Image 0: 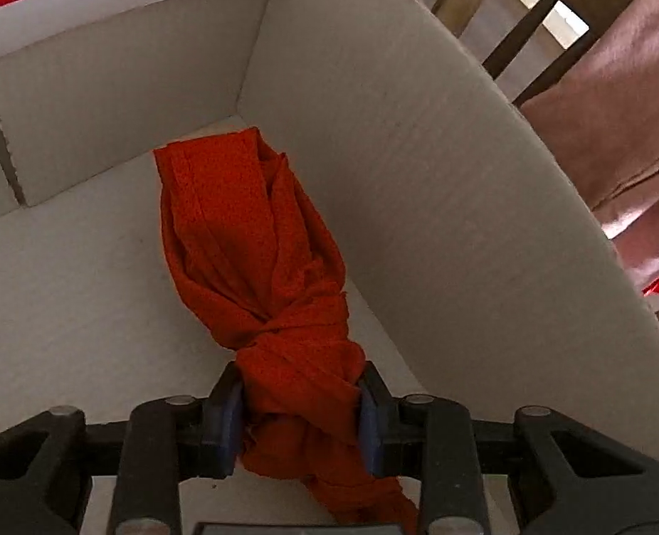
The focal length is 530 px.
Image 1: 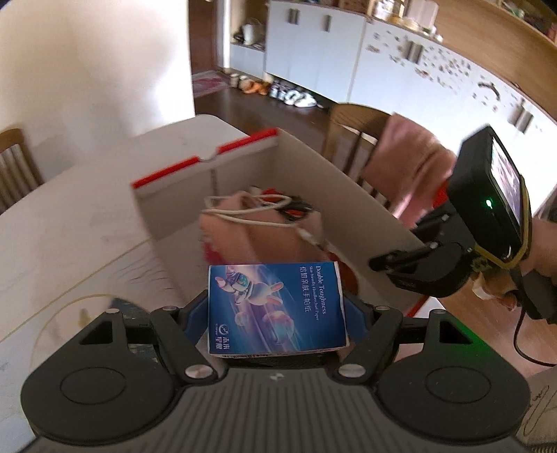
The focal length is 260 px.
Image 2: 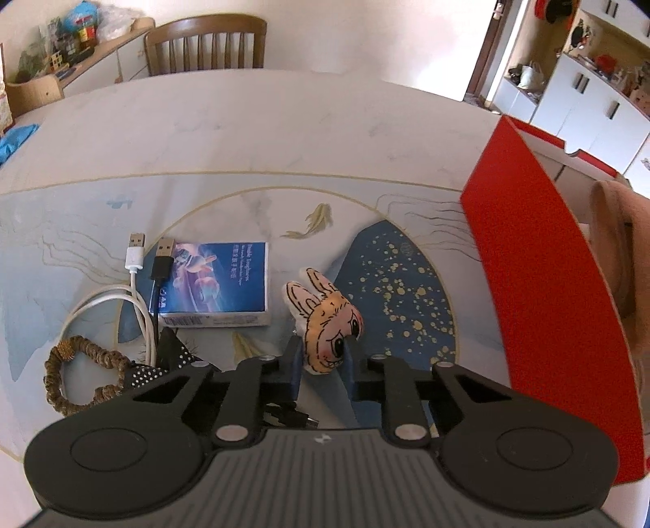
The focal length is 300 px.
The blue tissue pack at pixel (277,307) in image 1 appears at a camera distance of 129 millimeters.
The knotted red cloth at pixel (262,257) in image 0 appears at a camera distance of 138 millimeters.
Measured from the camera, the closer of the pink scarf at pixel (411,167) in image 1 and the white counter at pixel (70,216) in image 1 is the white counter.
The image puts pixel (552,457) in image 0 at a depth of 78 millimeters.
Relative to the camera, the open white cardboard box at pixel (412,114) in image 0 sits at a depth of 137 millimeters.
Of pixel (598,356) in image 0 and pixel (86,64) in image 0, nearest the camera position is pixel (598,356) in image 0.
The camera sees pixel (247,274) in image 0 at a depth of 140 millimeters.
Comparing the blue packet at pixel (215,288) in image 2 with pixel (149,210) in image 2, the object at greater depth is pixel (149,210) in image 2.
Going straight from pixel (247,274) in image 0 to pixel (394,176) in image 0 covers 51 millimeters.
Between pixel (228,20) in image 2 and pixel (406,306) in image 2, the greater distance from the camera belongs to pixel (228,20) in image 2.
